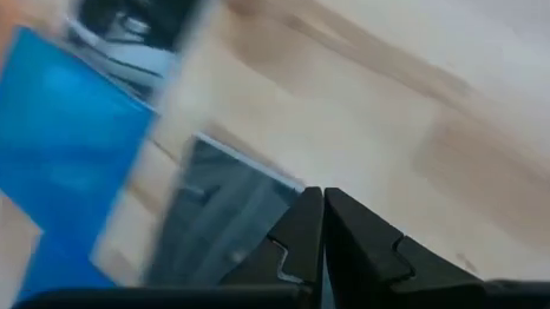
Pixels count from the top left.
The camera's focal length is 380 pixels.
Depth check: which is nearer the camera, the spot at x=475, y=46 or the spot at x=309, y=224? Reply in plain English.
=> The spot at x=309, y=224 is closer to the camera.
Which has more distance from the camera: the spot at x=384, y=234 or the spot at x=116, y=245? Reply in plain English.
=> the spot at x=116, y=245
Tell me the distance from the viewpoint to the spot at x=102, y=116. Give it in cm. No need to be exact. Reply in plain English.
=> Approximately 31 cm.
